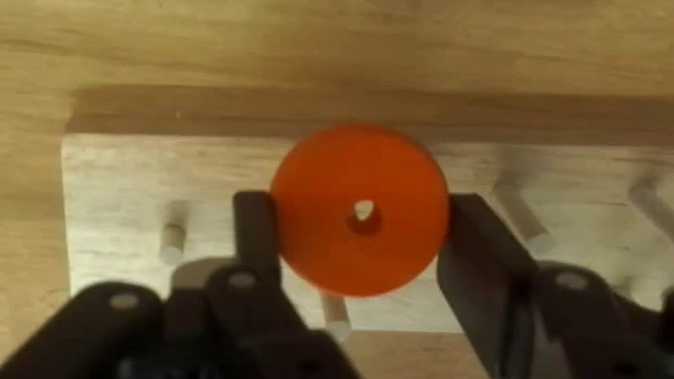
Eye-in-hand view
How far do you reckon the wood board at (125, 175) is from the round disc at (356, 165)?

60 millimetres.

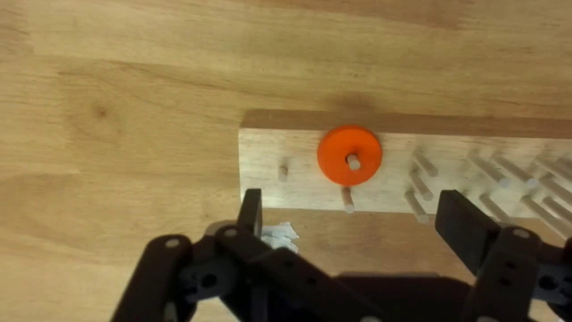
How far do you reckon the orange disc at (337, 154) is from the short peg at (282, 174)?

37 millimetres.

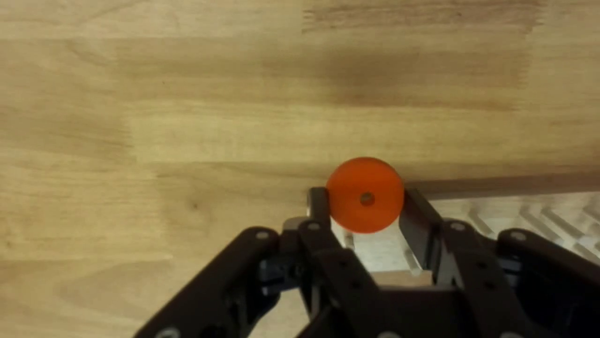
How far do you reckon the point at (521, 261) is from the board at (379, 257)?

143 millimetres.

